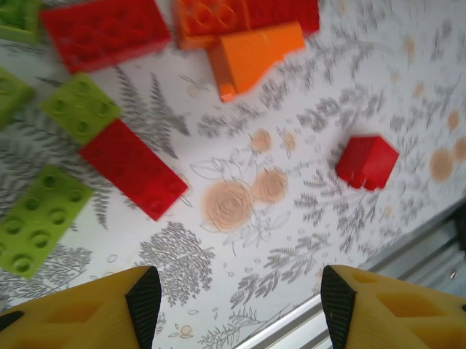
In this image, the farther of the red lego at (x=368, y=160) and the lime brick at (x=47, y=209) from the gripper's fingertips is the red lego.
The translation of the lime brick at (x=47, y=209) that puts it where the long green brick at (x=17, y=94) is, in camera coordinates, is 1 centimeter left, 6 centimeters up and 2 centimeters back.
